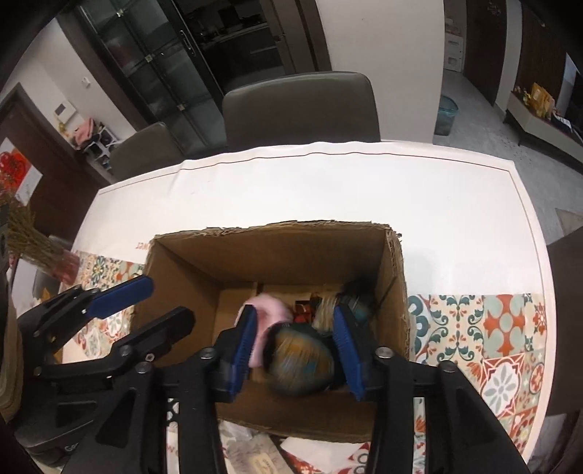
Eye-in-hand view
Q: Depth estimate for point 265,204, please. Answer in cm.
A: Approximately 38.4 cm
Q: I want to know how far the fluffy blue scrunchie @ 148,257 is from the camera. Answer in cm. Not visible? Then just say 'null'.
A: null
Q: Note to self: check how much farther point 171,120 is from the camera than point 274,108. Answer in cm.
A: Approximately 95.0 cm
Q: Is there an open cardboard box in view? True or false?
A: True
